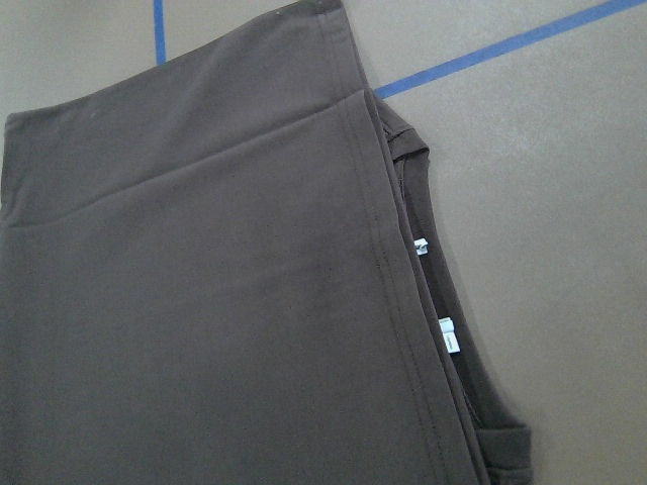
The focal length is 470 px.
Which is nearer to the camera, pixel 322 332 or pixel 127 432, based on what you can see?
pixel 322 332

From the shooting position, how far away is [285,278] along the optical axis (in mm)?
306

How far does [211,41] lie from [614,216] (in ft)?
1.10

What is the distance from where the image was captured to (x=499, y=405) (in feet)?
0.79

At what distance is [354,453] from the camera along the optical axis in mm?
258

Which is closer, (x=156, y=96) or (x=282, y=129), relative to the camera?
(x=282, y=129)

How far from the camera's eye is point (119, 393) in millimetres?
322

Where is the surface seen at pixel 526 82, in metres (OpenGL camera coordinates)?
(0.126, 0.099, -0.292)

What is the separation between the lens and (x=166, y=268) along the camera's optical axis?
0.34m

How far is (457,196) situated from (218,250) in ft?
0.55

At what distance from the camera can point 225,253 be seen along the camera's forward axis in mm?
328

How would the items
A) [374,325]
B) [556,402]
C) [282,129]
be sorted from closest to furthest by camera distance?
[556,402], [374,325], [282,129]

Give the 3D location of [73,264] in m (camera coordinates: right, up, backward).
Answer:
(-0.201, -0.019, -0.374)

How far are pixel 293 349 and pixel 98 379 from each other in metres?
0.15

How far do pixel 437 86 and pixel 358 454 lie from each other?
0.771 ft

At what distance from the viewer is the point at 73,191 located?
0.40 meters

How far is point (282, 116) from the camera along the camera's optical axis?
349 millimetres

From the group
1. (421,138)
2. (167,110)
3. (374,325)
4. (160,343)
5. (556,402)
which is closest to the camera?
(556,402)

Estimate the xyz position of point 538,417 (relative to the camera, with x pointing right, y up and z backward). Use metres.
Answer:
(0.107, -0.089, -0.235)

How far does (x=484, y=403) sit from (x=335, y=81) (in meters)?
0.24

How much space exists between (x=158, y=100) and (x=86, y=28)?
15.2 centimetres

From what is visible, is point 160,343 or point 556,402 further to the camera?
point 160,343

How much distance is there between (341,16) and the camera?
1.182 ft
